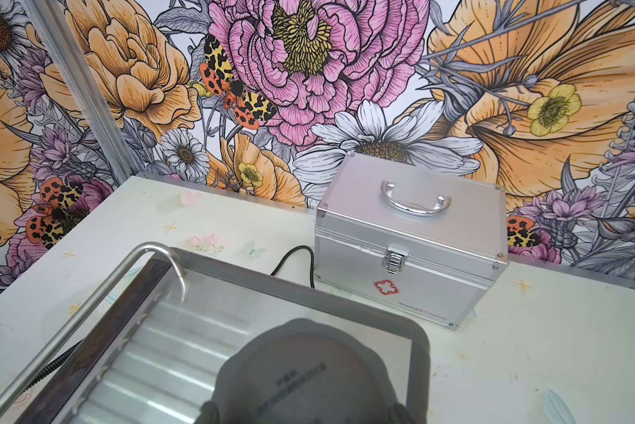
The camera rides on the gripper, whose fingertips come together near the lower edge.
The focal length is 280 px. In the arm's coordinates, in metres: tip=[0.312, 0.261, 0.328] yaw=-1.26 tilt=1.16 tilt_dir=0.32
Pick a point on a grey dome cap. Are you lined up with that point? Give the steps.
Grey dome cap: pixel (301, 385)
Where the gripper would land if it went straight down: (305, 416)
Offset right in the picture: about -0.001 m
Offset up in the picture: about 0.009 m
Picture right, in the arm's axes = (cos(yaw), sin(yaw)) = (cos(-1.26), sin(-1.26)) = (0.306, -0.952)
Picture up, in the arm's axes = (-sin(yaw), cos(yaw)) = (0.952, 0.306)
Move = offset right * picture right + offset up * picture up = -0.001 * (0.306, -0.952) + 0.009 * (0.952, 0.306) = (0.008, 0.004) m
New position = tip + move = (0.312, 0.261) + (0.008, 0.004) = (0.320, 0.265) m
Length of the move = sqrt(0.008^2 + 0.004^2) = 0.009 m
Lined up (within 0.02 m)? 0.009 < 0.02, so yes
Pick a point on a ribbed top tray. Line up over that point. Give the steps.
Ribbed top tray: pixel (151, 385)
Where the gripper would land if it went straight down: (305, 416)
Offset right in the picture: about -0.088 m
Offset up in the picture: about 0.027 m
Picture right, in the arm's axes = (cos(yaw), sin(yaw)) = (cos(-1.26), sin(-1.26)) = (0.306, -0.952)
Picture up, in the arm's axes = (-sin(yaw), cos(yaw)) = (0.952, 0.306)
Move = offset right * picture right + offset up * picture up = -0.088 * (0.306, -0.952) + 0.027 * (0.952, 0.306) = (-0.001, 0.092) m
New position = tip + move = (0.312, 0.261) + (-0.001, 0.092) = (0.311, 0.353) m
Length of the move = sqrt((-0.001)^2 + 0.092^2) = 0.092 m
Lined up before the move (within 0.02 m)? 0.092 >= 0.02, so no
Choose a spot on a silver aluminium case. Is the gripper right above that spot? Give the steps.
Silver aluminium case: pixel (410, 252)
Where the gripper would land if it went straight down: (305, 416)
Offset right in the picture: about 0.144 m
Offset up in the picture: about 0.238 m
Picture right, in the arm's axes = (cos(yaw), sin(yaw)) = (cos(-1.26), sin(-1.26)) = (0.306, -0.952)
Picture up, in the arm's axes = (-sin(yaw), cos(yaw)) = (0.952, 0.306)
Move = offset right * picture right + offset up * picture up = 0.144 * (0.306, -0.952) + 0.238 * (0.952, 0.306) = (0.271, -0.064) m
New position = tip + move = (0.312, 0.261) + (0.271, -0.064) = (0.583, 0.197) m
Length of the move = sqrt(0.271^2 + (-0.064)^2) = 0.278 m
Lined up (within 0.02 m)? 0.278 >= 0.02, so no
